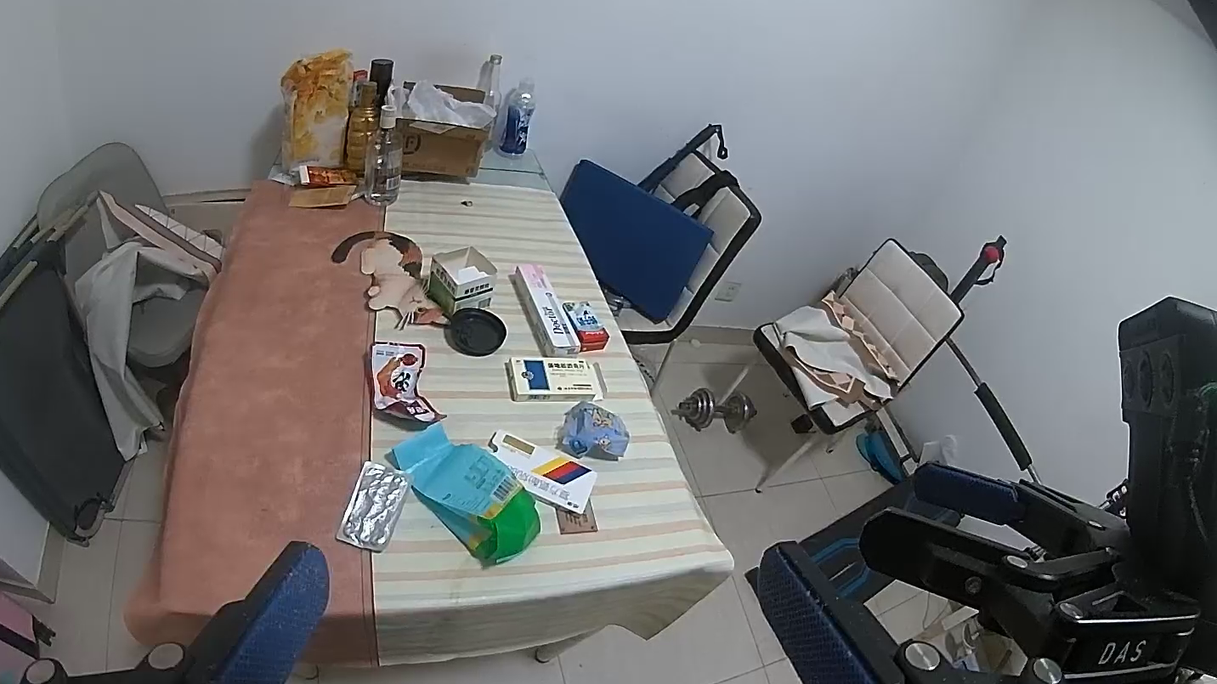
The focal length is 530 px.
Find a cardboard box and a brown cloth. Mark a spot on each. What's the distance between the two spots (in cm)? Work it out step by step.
Cardboard box: pixel (459, 277), depth ≈ 81.2 cm
Brown cloth: pixel (270, 423), depth ≈ 61.1 cm
Offset in the image plane ≈ 31.0 cm
Depth offset = 81.2 - 61.1 = 20.1 cm
Distance = √(offset in the image plane² + depth offset²) = √(31.0² + 20.1²) = 36.9 cm
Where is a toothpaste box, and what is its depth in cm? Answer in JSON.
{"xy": [544, 308], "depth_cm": 88.3}
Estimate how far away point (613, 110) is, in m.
1.32
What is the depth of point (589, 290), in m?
0.96
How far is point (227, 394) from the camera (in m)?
0.62
